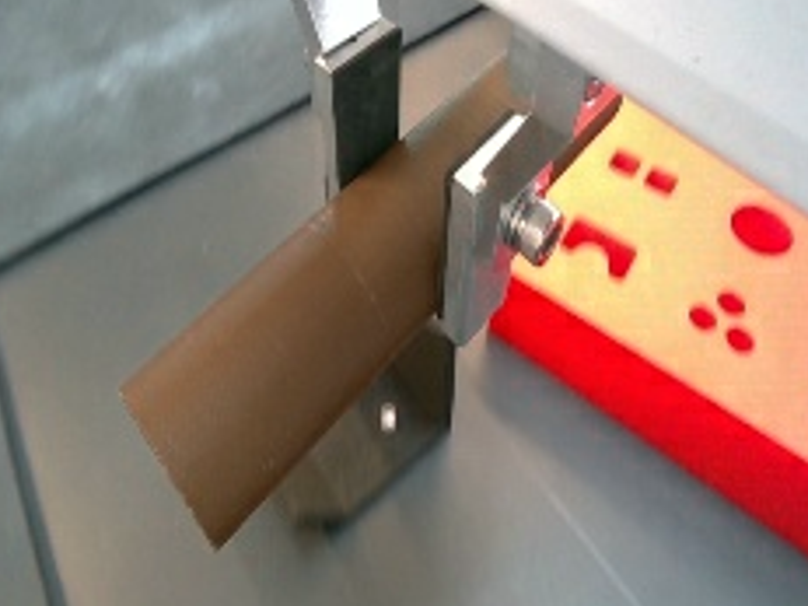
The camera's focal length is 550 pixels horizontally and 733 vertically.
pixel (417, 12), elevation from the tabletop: 1.7 cm
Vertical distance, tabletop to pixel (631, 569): 0.0 cm
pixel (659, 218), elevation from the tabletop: 4.9 cm
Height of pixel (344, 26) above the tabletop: 22.2 cm
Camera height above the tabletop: 28.6 cm
